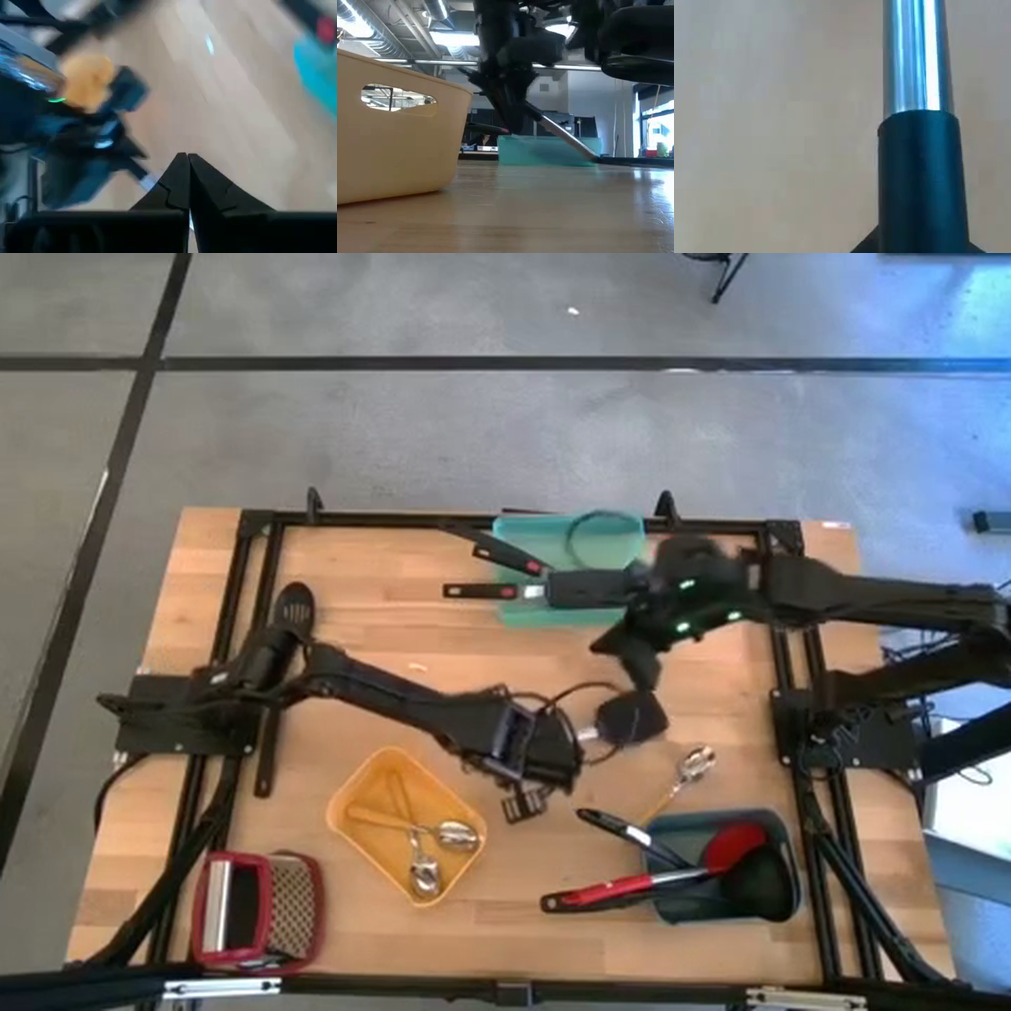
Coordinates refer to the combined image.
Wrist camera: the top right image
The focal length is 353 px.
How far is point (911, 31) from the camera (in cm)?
8.5
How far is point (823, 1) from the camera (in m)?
0.17
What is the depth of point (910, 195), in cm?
7.4
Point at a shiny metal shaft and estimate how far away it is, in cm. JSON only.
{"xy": [914, 45], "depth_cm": 8.4}
